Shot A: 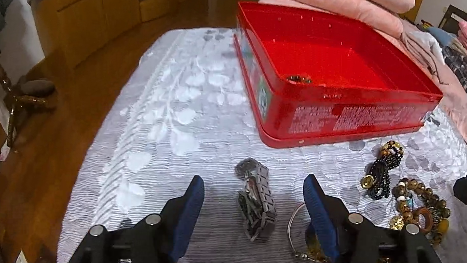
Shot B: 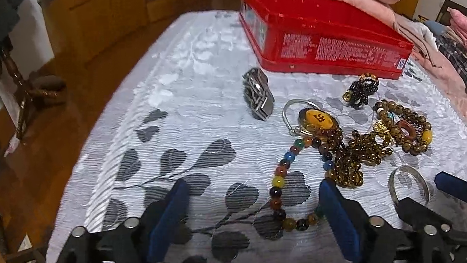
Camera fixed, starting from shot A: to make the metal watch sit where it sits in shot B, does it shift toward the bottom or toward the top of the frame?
toward the top
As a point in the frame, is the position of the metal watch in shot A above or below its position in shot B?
below
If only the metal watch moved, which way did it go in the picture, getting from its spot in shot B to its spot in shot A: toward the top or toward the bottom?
toward the bottom
